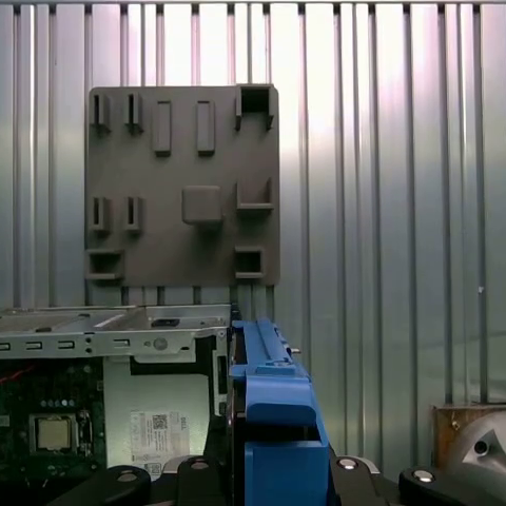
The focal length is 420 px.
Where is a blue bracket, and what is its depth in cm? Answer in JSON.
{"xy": [286, 469], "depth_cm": 10.5}
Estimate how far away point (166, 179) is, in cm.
45.0
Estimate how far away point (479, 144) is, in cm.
46.5
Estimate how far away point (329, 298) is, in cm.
46.0
